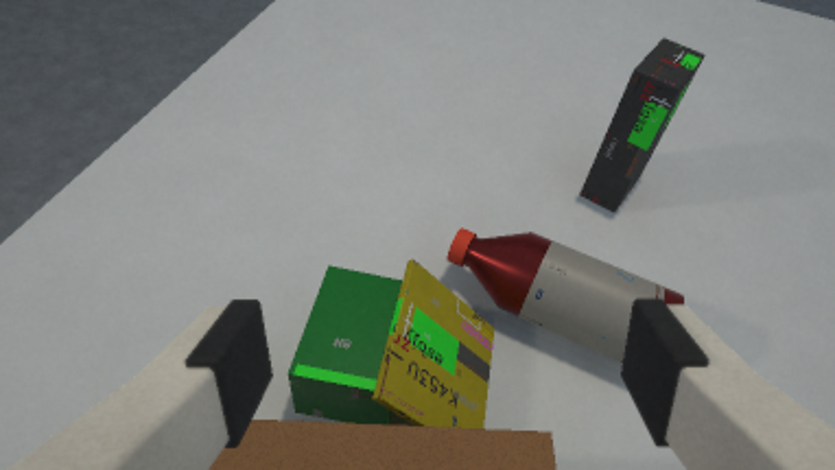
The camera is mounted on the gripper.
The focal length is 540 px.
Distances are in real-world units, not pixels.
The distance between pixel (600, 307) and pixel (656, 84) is 8 inches.
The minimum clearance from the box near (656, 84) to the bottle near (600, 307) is 5 inches.
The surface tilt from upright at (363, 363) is 90°.
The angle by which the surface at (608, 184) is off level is 90°.
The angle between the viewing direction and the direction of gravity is 44°.
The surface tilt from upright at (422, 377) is 48°.
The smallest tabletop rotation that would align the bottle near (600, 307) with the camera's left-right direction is 26°.
